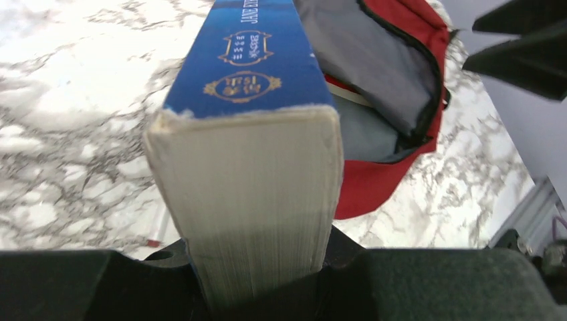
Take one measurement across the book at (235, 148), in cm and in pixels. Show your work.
Physical size: about 3.3 cm
Endpoints: (156, 181), (333, 108)
Size in the image = sqrt((333 - 156)^2 + (181 - 108)^2) = 191 px
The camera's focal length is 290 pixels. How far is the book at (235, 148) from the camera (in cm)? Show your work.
Depth = focal length * physical size / size in the image = 290 * 3.3 / 191 = 5.0 cm
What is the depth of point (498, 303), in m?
0.030
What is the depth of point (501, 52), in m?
0.243
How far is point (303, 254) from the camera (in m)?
0.062
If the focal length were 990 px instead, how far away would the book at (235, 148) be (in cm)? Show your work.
Depth = focal length * physical size / size in the image = 990 * 3.3 / 191 = 17.1 cm
